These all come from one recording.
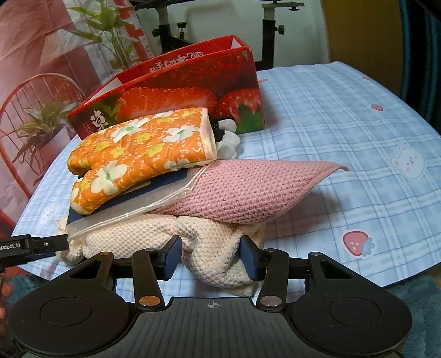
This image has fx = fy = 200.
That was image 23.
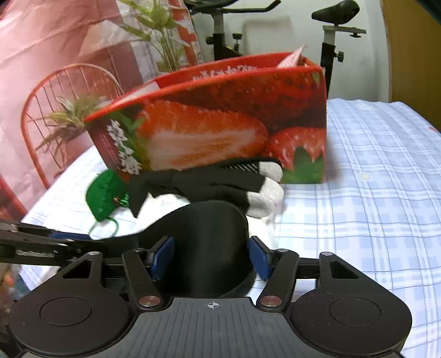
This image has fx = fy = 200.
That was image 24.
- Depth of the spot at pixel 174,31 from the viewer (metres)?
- 0.737 meters.
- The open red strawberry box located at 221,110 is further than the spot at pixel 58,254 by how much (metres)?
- 0.053 meters.
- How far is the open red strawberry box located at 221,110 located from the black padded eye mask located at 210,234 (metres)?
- 0.118 meters.
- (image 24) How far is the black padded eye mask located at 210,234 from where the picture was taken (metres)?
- 0.136 meters.
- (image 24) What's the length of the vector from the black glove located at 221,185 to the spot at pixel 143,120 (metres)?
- 0.117 meters.
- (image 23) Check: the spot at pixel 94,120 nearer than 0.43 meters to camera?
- Yes.
